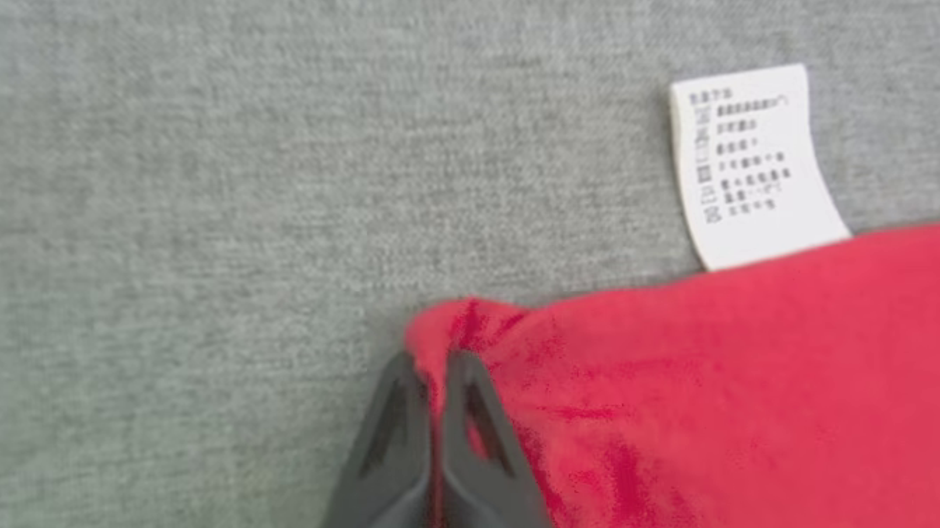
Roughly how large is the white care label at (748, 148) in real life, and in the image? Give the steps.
Physical size ≈ 3.1 cm
Edge pixels: (730, 74), (775, 256)
Size in pixels = sqrt((775 - 730)^2 + (256 - 74)^2) = 187 px
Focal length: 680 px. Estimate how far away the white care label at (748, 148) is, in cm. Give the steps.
Distance = focal length * physical size / size in pixels = 680 * 3.1 / 187 = 11.3 cm
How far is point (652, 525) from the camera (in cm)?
9.9
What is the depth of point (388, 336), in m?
0.096
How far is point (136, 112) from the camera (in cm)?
9.3
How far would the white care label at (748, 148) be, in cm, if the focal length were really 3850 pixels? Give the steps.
Distance = focal length * physical size / size in pixels = 3850 * 3.1 / 187 = 63.8 cm
